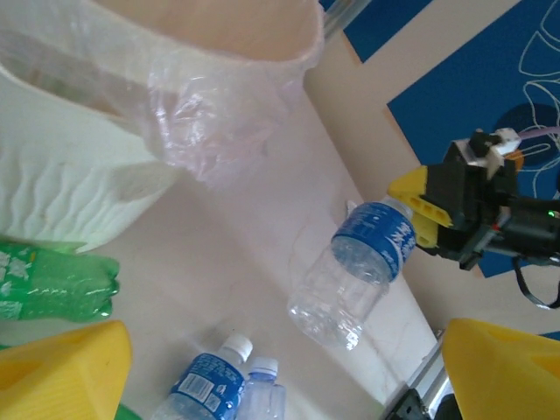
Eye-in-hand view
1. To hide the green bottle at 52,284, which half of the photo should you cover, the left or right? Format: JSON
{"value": "left"}
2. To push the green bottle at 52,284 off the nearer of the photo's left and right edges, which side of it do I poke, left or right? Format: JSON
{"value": "right"}
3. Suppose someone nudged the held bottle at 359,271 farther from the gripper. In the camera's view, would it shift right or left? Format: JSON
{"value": "right"}
